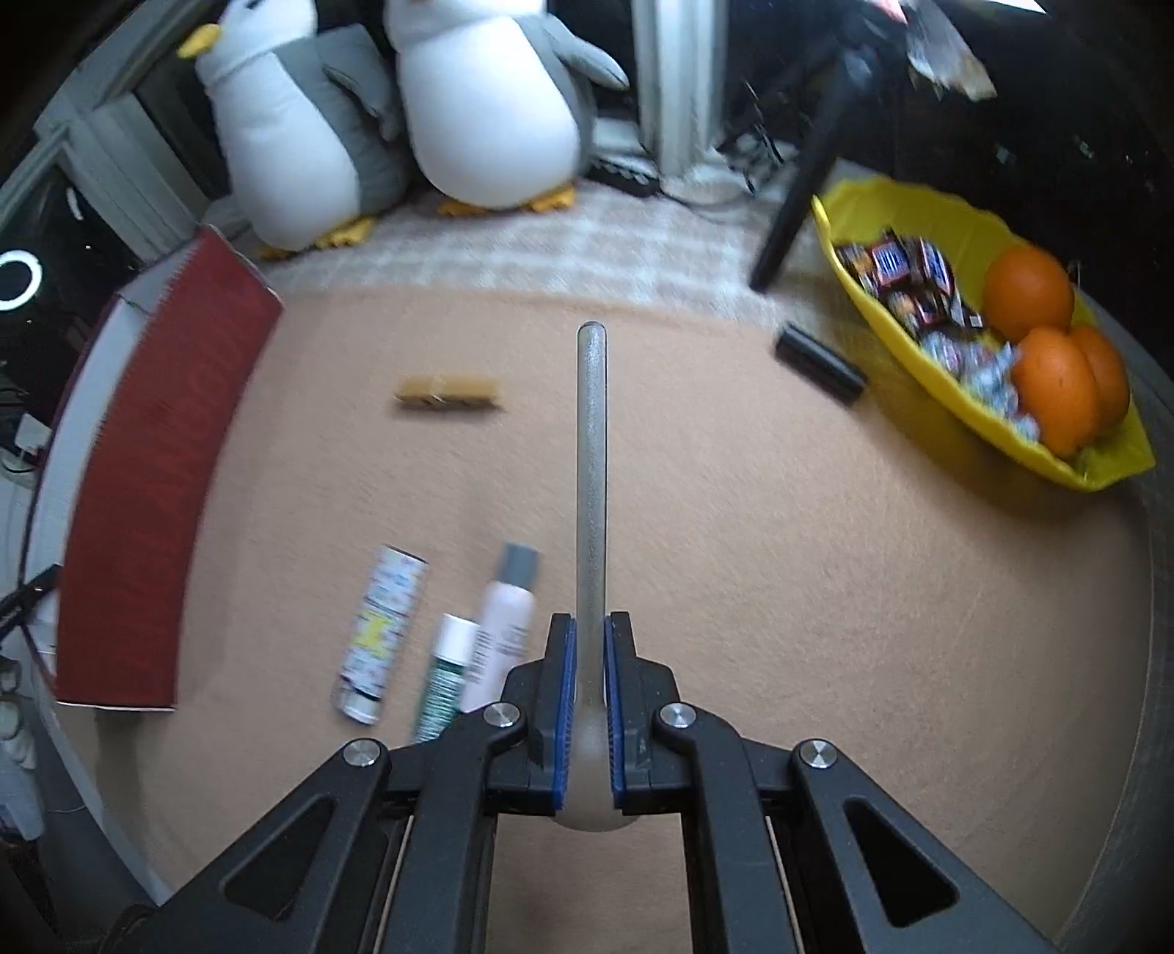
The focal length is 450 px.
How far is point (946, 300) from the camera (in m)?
0.17
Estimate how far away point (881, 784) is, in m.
0.14
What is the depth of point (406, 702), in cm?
17.8
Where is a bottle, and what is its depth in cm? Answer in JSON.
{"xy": [507, 607], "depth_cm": 17.0}
